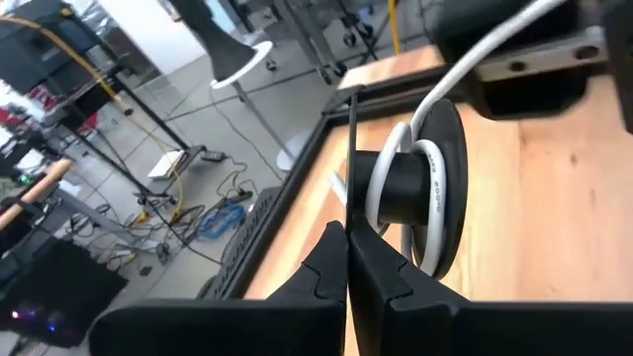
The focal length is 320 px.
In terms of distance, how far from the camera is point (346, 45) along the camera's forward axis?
9.179 ft

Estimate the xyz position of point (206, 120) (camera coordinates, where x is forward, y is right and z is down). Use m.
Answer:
(3.550, -1.254, -0.678)

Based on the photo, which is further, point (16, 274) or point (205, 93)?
point (205, 93)

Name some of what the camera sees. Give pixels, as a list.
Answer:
- thin black cord (352,148)

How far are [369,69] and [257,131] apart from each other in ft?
6.958

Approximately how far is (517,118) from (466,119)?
260 millimetres

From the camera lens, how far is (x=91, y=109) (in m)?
2.189

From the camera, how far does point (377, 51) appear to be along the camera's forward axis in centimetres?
247.4

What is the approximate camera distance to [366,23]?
2.714 metres

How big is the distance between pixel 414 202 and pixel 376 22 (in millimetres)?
3043

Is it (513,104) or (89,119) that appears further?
(89,119)

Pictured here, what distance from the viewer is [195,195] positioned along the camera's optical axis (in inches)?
94.59

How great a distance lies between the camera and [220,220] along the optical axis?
6.453 ft

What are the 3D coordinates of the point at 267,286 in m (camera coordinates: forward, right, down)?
(0.363, -0.058, 0.119)

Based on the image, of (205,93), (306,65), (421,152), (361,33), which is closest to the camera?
(421,152)

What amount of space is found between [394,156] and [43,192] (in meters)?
2.161

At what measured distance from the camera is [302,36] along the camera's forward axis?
2.311 m

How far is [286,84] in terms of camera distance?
9.896 ft
